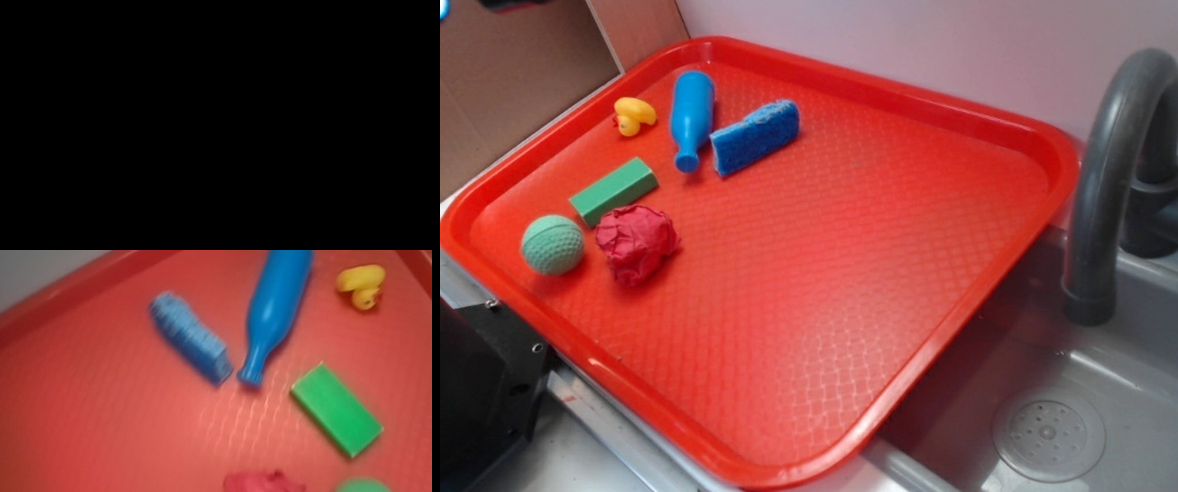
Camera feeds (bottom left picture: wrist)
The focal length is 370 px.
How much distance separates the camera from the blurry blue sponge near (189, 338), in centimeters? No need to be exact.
27 cm.
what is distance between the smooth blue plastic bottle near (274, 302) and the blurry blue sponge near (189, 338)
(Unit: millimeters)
66 mm.
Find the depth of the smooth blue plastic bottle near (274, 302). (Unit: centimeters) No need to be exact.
26 cm.
